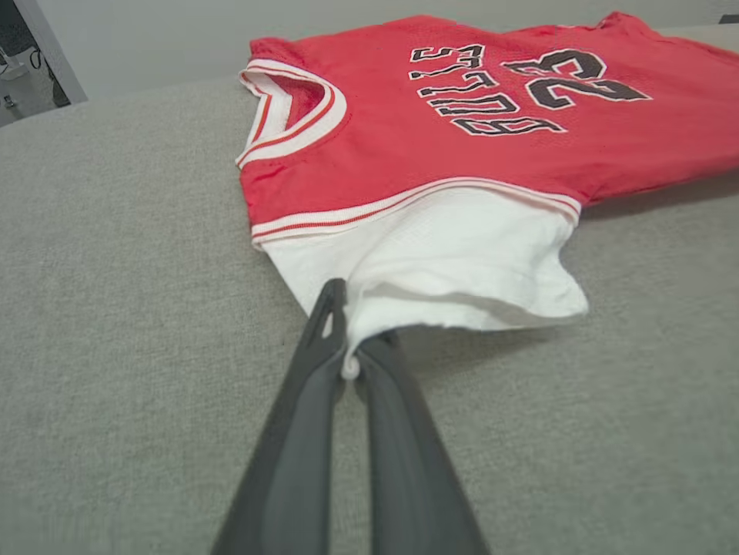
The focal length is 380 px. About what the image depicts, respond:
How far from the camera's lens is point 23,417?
14.6 cm

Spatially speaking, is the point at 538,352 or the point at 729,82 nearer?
the point at 538,352

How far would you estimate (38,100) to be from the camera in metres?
1.189

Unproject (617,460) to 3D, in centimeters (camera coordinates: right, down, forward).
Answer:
(9.4, 6.9, 15.0)

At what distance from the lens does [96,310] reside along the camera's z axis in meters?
0.177

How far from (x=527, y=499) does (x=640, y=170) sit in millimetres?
181

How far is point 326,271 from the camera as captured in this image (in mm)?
175

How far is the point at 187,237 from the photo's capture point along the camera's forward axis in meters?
0.205

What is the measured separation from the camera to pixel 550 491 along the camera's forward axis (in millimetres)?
143

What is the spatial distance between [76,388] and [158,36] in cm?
57.8

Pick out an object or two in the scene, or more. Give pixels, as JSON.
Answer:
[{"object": "white sleeve", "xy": [440, 262]}]

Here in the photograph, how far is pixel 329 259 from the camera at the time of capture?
7.07 inches

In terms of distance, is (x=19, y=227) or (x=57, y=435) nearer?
(x=57, y=435)

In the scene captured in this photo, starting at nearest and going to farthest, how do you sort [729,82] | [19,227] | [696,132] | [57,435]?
1. [57,435]
2. [19,227]
3. [696,132]
4. [729,82]

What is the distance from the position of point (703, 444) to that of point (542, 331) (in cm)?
7.1

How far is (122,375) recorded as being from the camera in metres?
0.158

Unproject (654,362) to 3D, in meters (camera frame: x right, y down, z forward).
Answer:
(0.122, 0.036, 0.170)

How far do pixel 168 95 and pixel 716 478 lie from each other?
44.0cm
